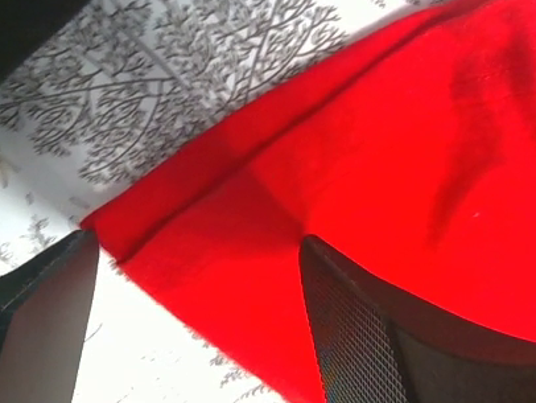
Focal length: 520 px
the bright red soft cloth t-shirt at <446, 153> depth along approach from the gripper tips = 1.2 cm.
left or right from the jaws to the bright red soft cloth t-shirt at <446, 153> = Right.
